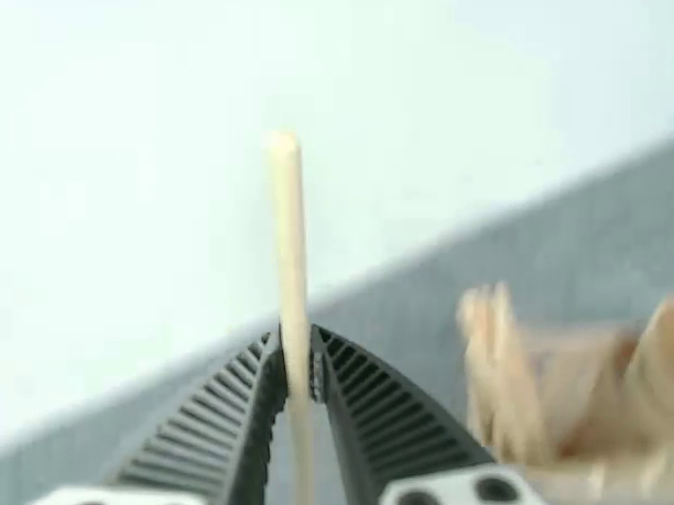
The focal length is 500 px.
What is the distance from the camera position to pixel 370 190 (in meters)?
0.448

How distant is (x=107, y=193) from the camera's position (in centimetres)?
34.2

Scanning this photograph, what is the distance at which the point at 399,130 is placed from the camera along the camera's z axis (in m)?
0.422

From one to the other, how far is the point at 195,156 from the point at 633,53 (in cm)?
43.6

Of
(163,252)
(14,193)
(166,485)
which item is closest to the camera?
(166,485)

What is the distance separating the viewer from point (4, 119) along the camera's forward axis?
0.288 metres

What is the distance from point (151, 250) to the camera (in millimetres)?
383

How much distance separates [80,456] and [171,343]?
0.117 metres

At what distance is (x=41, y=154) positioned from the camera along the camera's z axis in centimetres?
30.9

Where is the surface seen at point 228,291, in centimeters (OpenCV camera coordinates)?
(-9.7, 3.4, 44.1)

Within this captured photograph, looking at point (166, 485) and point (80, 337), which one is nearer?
point (166, 485)

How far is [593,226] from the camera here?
20.89 inches

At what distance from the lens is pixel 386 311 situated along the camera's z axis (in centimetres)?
48.7

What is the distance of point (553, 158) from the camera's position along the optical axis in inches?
21.13

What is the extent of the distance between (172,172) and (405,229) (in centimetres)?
23.8

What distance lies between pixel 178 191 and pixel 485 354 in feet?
0.795

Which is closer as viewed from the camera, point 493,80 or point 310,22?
point 310,22

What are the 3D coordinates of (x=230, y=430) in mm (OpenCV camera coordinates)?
(-19, 32, 89)

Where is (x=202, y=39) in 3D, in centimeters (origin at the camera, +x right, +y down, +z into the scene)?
(-8.4, -13.3, 31.0)

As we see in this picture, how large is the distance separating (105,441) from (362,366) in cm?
40.2

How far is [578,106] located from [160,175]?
1.340 ft

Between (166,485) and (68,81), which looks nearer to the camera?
(166,485)

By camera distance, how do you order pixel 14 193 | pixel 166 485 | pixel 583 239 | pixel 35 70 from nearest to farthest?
pixel 166 485 < pixel 35 70 < pixel 14 193 < pixel 583 239
